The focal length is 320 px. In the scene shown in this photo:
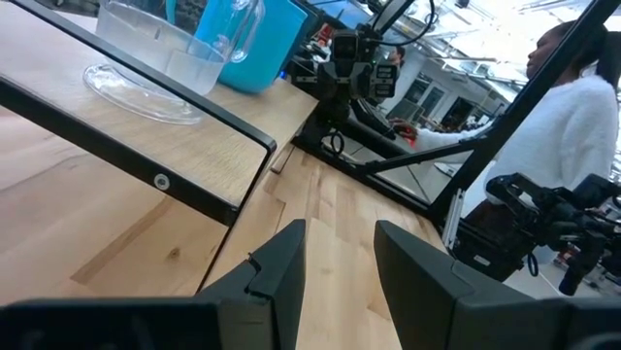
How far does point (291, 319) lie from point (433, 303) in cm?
3.4

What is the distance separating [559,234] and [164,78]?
0.916 metres

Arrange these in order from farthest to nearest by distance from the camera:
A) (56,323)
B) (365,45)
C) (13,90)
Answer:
(365,45), (13,90), (56,323)

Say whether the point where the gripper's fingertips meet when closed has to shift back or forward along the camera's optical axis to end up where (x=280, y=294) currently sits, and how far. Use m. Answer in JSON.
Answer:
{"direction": "back", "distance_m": 0.045}

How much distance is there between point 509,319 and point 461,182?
0.802 m

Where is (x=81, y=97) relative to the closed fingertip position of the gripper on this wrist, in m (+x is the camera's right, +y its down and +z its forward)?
(-0.121, -0.057, 0.039)

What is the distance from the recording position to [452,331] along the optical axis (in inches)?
2.30

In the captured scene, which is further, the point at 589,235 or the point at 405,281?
the point at 589,235

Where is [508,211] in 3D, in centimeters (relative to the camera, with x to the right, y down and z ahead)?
(51.4, 8.8, 81.8)

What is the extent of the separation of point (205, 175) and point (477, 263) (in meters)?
0.880

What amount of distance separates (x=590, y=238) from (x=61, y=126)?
0.934 m

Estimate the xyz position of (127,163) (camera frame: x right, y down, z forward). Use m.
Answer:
(-0.084, -0.006, 0.142)

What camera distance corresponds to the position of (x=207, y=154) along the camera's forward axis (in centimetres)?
16.8

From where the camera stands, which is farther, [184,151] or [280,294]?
[184,151]

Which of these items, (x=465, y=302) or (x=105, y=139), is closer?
(x=465, y=302)

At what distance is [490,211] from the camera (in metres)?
0.839

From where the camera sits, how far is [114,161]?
0.464 feet

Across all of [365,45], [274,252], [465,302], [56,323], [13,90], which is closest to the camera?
[56,323]

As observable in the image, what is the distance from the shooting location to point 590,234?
69.7 centimetres

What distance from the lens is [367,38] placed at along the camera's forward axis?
1.798ft

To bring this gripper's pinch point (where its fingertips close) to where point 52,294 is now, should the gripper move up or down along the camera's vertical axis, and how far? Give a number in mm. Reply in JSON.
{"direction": "down", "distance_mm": 54}

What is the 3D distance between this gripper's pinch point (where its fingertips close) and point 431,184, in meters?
0.825

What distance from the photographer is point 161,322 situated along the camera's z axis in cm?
3.5

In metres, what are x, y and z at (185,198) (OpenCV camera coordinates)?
(-0.060, 0.010, 0.147)

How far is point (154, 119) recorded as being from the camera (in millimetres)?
169

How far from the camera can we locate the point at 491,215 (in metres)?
0.838
